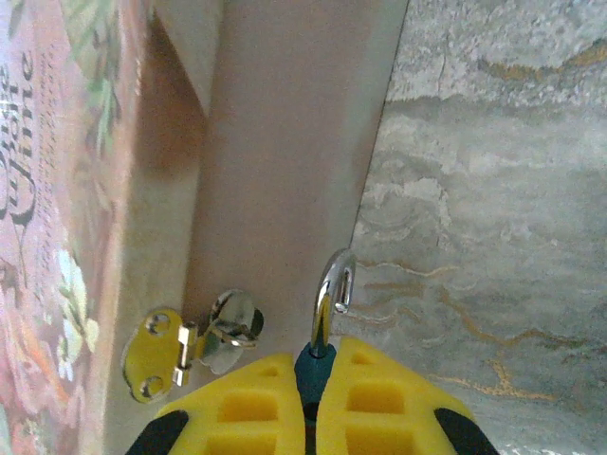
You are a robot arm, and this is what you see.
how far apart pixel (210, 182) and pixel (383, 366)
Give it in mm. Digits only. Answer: 54
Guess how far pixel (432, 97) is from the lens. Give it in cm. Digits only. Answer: 11.5
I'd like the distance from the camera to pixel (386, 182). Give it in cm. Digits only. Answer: 12.7
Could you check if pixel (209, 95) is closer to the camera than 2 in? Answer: nope
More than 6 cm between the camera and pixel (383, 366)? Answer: yep
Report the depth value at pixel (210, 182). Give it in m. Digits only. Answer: 0.081
